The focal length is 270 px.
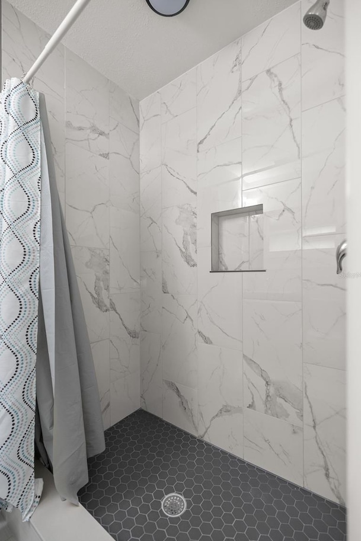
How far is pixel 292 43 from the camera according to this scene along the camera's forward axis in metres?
1.20

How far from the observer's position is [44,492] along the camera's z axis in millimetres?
1057

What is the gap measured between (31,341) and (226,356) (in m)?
0.92

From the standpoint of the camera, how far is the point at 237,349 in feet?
4.45

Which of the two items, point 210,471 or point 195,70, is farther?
point 195,70

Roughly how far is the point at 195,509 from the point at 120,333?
3.15 ft

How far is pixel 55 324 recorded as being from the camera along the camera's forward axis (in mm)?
1040

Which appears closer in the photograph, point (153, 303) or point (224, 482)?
point (224, 482)

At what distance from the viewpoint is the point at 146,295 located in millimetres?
1802

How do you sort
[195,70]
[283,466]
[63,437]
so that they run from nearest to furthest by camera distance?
[63,437] < [283,466] < [195,70]

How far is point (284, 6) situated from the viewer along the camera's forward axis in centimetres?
122

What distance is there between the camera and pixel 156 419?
1694mm

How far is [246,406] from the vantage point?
1322mm

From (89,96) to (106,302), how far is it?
1.20 m

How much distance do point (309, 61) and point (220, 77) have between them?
0.47 meters

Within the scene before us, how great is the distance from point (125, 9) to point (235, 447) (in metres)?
2.17

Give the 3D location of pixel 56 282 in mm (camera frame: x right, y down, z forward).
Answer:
(-503, 51, 1079)

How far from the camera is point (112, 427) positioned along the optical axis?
5.31 feet

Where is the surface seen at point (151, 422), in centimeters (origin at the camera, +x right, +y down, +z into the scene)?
(-18, 96, 166)

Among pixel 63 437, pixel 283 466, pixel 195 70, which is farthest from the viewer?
pixel 195 70

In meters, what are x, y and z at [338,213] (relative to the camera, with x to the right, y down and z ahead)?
(0.64, -0.23, 1.08)

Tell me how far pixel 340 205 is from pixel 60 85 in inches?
59.1

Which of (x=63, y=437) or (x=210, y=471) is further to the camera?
(x=210, y=471)
